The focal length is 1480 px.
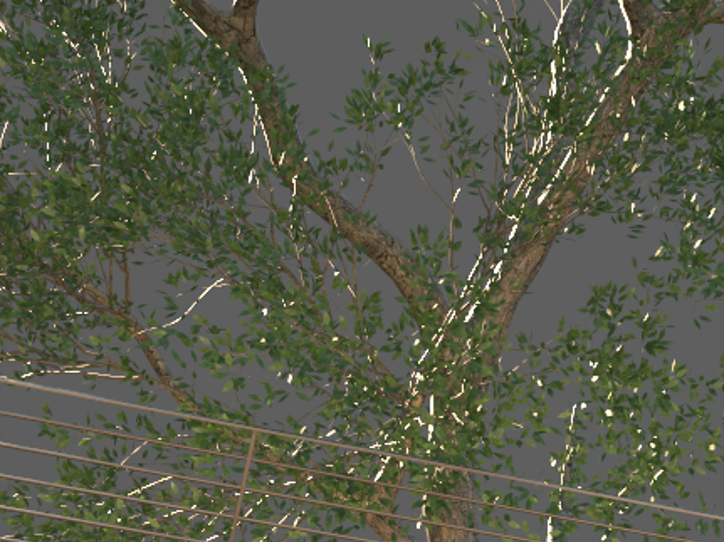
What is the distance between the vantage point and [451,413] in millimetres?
7655

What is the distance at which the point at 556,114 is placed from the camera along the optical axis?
708cm

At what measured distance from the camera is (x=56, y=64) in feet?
31.1

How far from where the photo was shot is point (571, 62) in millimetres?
13846

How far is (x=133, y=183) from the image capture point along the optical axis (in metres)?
7.97

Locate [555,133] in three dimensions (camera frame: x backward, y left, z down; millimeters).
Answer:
(-6982, -905, -649)

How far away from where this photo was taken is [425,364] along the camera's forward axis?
706 centimetres

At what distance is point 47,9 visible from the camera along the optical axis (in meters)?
9.95

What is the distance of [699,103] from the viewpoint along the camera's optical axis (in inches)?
297

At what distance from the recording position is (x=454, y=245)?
847 cm
